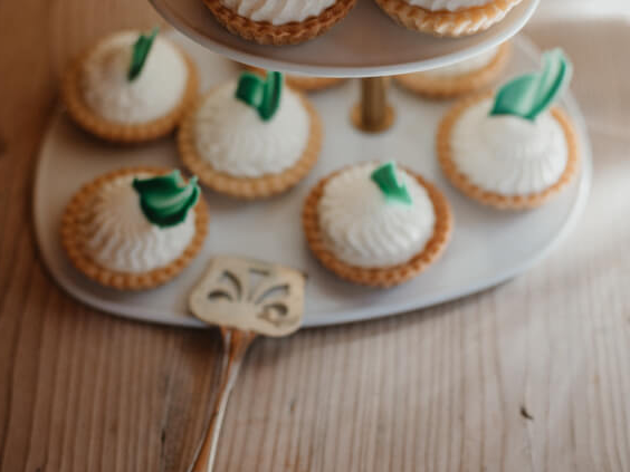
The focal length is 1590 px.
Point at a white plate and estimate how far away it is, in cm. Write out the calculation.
Location: (279, 217)
Opposite edges: (34, 217), (583, 203)
Span in the image = √((583 - 34)² + (217 - 203)²) = 549 px
Actual span ≈ 27.4 cm
Distance = focal length · actual span / span in the image = 1590 · 27.4 / 549 = 79.4 cm
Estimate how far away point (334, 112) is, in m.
0.839
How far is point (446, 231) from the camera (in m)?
0.772
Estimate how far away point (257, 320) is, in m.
0.753
